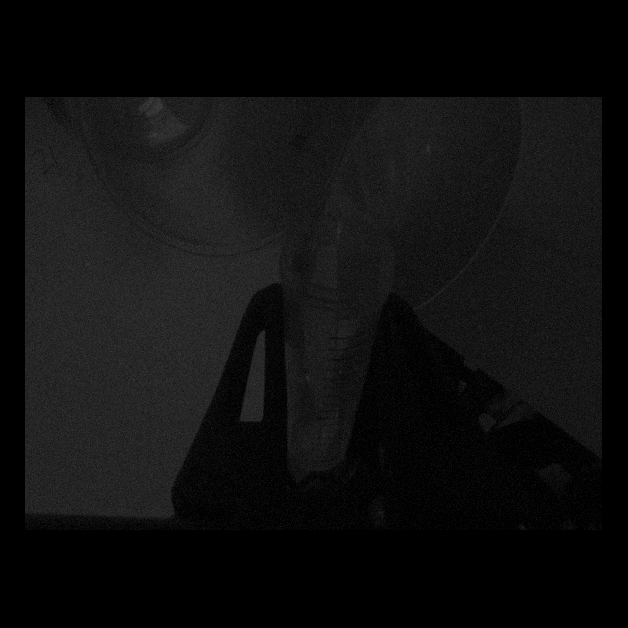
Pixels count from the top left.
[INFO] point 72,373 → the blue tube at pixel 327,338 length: 194 mm
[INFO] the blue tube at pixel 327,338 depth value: 113 mm
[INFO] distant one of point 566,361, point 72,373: point 566,361
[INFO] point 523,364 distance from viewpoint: 559 mm
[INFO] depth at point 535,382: 544 mm
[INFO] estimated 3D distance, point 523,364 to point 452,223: 365 mm
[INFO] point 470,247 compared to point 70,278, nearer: point 70,278
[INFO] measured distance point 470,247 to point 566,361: 288 mm
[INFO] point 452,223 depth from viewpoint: 282 mm
